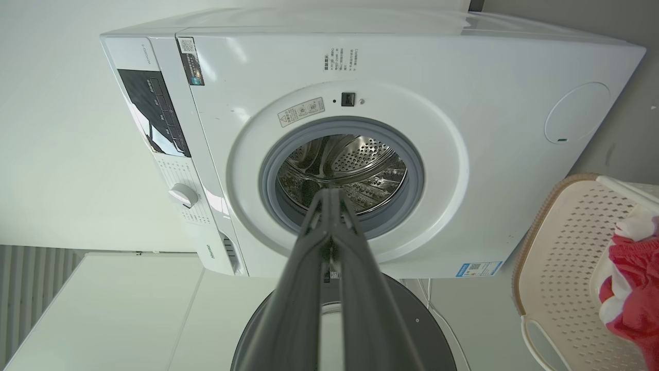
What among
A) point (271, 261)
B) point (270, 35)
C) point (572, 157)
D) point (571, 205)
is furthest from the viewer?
point (271, 261)

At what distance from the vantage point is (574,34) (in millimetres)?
389

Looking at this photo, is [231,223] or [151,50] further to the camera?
[231,223]

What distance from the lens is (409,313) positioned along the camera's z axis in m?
0.56

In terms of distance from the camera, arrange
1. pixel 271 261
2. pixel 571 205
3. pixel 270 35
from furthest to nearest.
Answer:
pixel 271 261 > pixel 571 205 > pixel 270 35

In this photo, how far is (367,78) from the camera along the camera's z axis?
0.37 meters

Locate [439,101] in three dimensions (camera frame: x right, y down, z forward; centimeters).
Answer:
(17.6, -12.8, 39.7)

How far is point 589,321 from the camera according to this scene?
424 millimetres

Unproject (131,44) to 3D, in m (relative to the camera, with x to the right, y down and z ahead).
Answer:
(-0.296, -0.210, 0.376)

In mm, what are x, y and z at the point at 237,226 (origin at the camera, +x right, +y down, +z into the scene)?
(-204, 99, 585)

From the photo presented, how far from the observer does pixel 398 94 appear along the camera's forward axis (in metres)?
0.40

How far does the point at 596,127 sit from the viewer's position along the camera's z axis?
0.43 m

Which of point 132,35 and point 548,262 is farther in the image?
point 548,262

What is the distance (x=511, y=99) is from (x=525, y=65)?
0.05 meters

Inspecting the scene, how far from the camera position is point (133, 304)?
166.1cm

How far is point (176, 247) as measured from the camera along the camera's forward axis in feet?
5.96

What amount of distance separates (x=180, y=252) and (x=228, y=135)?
1.84m

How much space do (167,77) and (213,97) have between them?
0.249ft

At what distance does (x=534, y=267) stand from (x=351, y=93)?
46.8cm

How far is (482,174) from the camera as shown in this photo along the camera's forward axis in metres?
0.49

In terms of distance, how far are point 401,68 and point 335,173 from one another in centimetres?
59.7

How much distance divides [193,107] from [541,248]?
0.66 m

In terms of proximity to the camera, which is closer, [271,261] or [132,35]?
[132,35]
